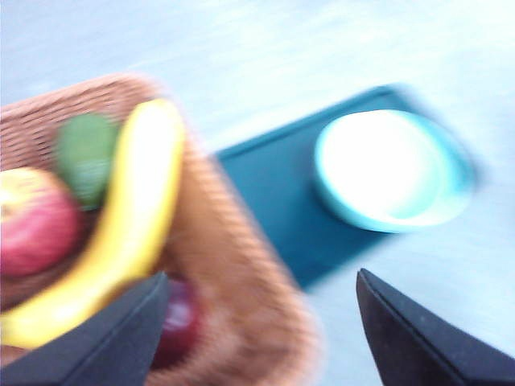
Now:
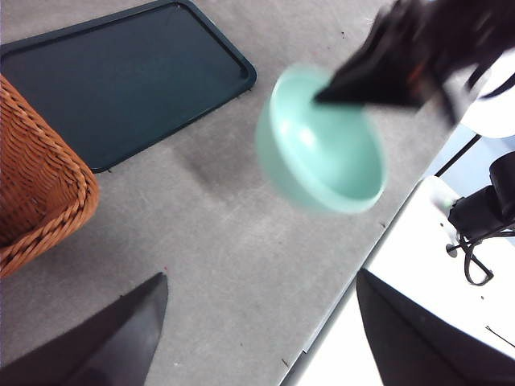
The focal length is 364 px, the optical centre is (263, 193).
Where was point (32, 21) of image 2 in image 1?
[246, 122]
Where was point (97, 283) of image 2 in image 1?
out of view
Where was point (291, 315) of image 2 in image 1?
out of view
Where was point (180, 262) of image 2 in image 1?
out of view
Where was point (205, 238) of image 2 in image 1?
out of view
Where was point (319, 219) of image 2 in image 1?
out of view
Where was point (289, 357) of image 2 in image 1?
out of view
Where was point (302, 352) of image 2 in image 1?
out of view
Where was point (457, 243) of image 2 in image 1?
out of view
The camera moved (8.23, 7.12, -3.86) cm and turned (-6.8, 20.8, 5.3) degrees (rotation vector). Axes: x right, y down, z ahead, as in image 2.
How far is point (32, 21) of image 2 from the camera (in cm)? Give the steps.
In image 1: (246, 122)
Lens distortion: small
With the camera's turn undone = (246, 122) rotated by (6.8, -20.8, -5.3) degrees = (92, 75)
Disparity in x = 92 − 32 = 60 px
Pixels from centre = 92 − 263 = -171 px
Depth = (focal length × move right − pixels from centre × move ahead) / disparity = (364 × 8.23 − (-171) × (-3.86)) / 60 = (2995.72 − 660.06) / 60 = 2335.66 / 60 = 38.9 cm
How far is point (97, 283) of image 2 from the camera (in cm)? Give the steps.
In image 1: out of view, so can't triangulate
Depth by eye ≈ 30.7 cm
